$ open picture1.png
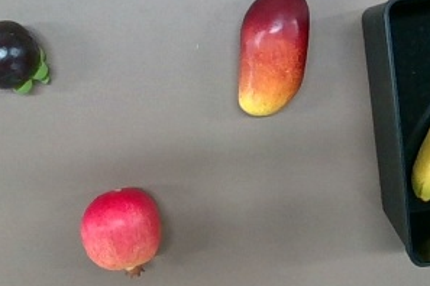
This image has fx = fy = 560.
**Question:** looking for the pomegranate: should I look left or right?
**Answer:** left

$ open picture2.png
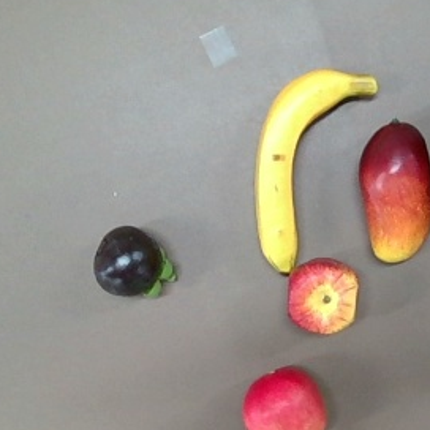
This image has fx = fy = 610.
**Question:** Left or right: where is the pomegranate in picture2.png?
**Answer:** right

